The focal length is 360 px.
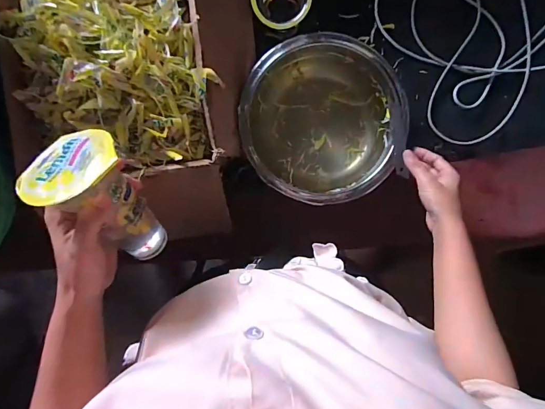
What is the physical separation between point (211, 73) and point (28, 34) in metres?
0.205

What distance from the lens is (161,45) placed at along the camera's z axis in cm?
44.1

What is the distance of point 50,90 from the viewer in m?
0.421

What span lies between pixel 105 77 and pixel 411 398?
42.7 centimetres

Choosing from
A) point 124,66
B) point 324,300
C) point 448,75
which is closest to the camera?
point 324,300

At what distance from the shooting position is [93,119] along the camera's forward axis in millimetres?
426

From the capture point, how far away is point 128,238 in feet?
1.081

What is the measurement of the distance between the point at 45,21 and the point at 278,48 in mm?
276

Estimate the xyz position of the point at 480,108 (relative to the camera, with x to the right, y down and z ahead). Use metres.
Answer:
(0.317, -0.147, 0.550)

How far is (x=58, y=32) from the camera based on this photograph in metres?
0.415

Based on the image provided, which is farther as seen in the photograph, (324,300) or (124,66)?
(124,66)

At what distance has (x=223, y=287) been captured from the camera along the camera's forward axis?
12.64 inches

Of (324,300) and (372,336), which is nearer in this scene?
(372,336)

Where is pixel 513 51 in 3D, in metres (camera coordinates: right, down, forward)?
(0.369, -0.234, 0.552)

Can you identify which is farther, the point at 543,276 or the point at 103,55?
the point at 543,276

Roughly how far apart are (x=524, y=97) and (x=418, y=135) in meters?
0.164

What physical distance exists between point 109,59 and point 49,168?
0.672ft

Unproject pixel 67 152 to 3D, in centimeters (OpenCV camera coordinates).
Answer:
(-15.9, -4.1, 28.5)

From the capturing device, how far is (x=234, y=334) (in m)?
0.252

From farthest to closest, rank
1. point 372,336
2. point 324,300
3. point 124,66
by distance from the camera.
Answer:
point 124,66, point 324,300, point 372,336

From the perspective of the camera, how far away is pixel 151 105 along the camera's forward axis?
44.2 cm

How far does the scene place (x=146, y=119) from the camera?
0.445m

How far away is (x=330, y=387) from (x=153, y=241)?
219mm
